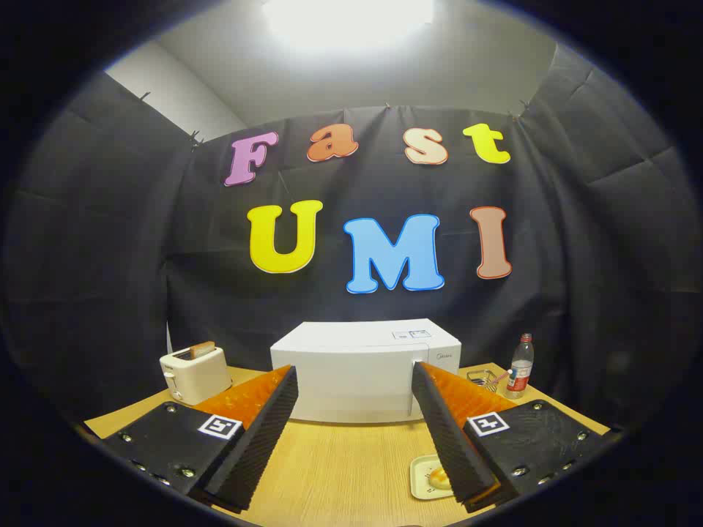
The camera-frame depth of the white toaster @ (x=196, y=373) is 465 mm.
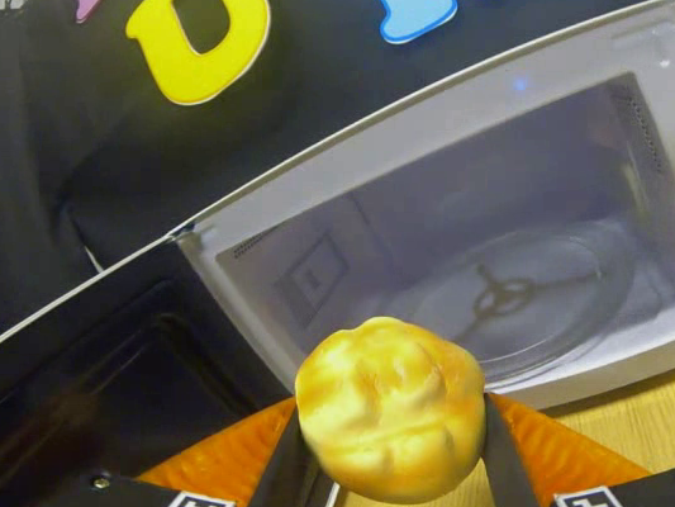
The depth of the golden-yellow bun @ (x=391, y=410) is 115 mm.
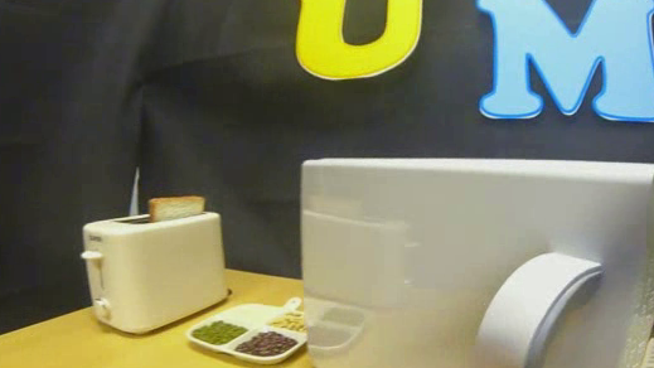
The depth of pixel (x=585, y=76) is 567 mm.
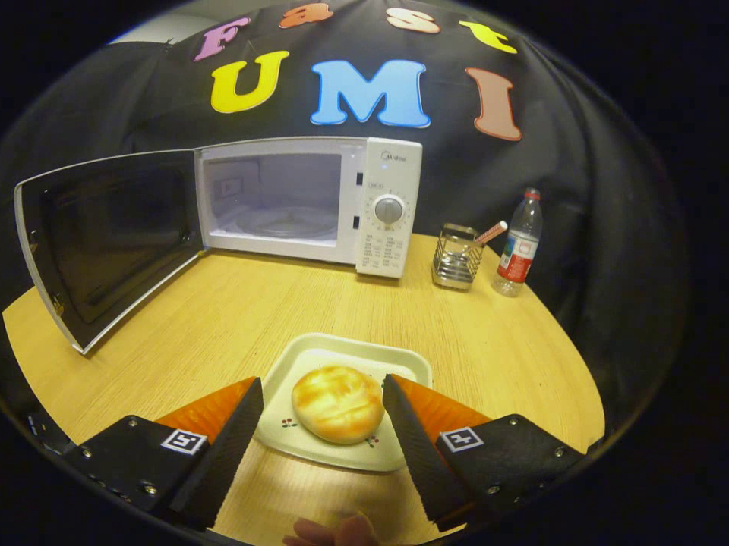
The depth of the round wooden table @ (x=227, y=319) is 276 mm.
